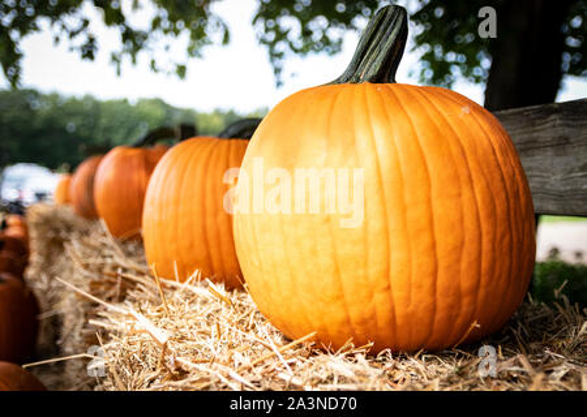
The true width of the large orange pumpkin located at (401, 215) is 28.3 centimetres.
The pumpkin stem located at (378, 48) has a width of 4.9 centimetres.
